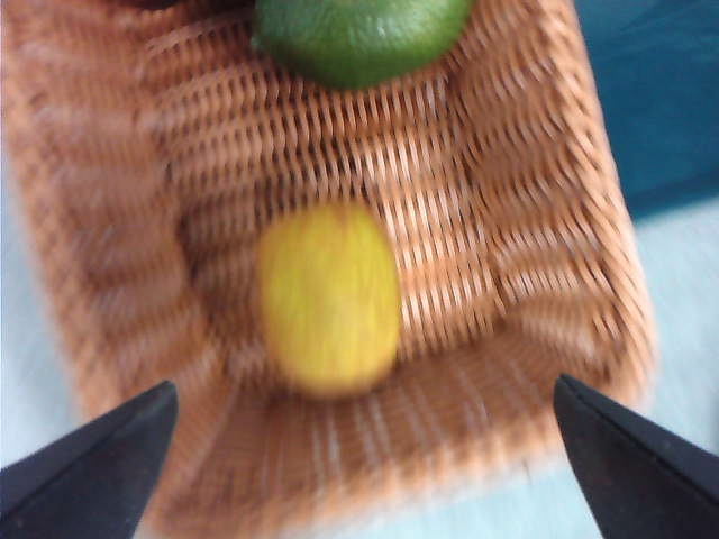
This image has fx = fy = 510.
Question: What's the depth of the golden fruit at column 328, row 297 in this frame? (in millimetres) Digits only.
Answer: 188

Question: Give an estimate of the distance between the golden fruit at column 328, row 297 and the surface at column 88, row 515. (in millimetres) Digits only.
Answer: 109

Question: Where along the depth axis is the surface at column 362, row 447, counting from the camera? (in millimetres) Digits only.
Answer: 187

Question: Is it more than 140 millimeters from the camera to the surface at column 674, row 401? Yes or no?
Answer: Yes

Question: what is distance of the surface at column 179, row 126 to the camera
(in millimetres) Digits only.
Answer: 226

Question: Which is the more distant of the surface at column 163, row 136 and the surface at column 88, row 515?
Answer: surface at column 163, row 136

